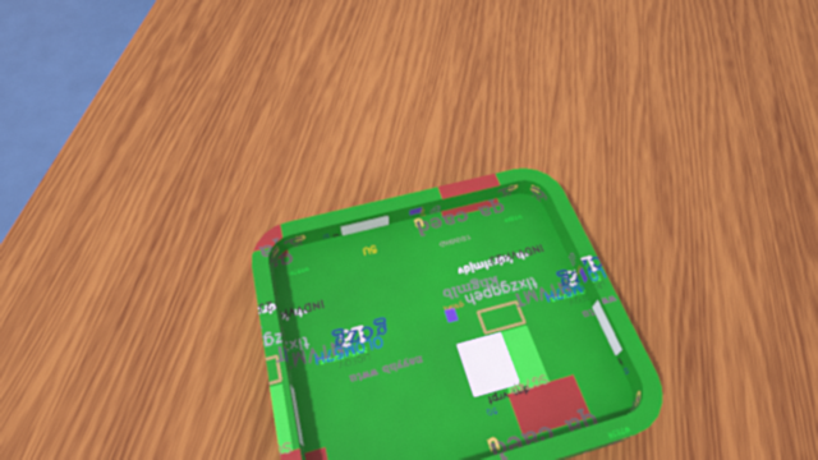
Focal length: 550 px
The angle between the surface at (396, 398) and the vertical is 90°.
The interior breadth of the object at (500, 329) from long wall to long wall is 0.13m.
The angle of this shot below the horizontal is 60°.
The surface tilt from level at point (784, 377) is 0°.
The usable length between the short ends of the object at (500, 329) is 0.16m.
